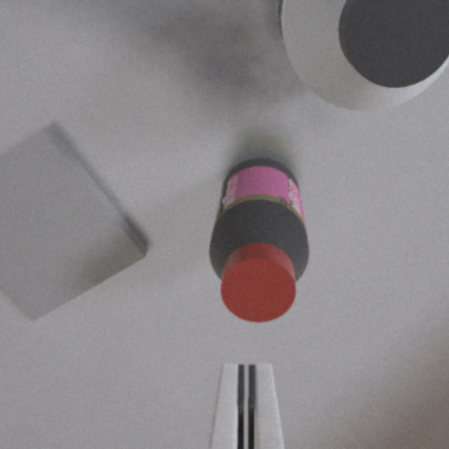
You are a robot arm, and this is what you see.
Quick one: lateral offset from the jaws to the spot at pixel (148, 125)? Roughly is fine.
left: 2 in
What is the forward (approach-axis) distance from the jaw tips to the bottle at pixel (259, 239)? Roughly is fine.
approximately 3 in
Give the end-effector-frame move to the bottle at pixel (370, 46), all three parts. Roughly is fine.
right: 1 in; up: 3 in; forward: 2 in
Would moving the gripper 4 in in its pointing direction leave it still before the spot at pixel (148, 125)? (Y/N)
Y
